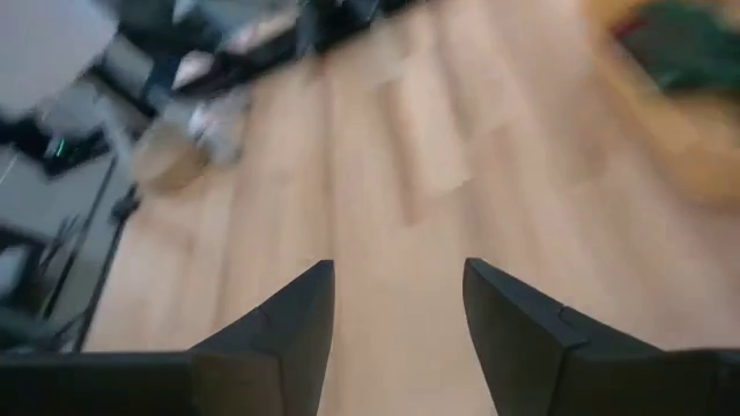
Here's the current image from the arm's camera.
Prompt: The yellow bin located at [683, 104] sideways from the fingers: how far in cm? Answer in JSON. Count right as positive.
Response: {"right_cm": 22.5}

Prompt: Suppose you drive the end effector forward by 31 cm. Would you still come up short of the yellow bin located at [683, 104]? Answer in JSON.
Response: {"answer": false}

